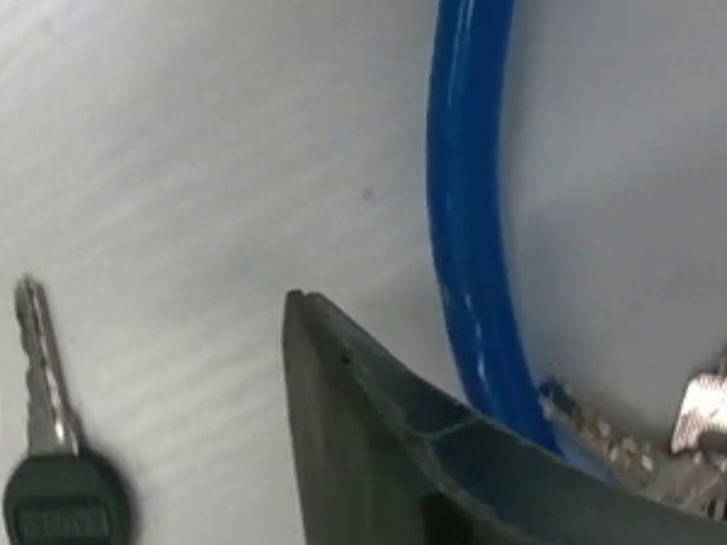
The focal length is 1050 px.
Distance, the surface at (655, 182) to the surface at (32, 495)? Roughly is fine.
Roughly 5 in.
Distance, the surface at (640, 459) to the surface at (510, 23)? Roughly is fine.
Roughly 3 in.
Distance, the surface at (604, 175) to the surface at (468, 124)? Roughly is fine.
Roughly 1 in.
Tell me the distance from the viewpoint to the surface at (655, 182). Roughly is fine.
About 8 in.
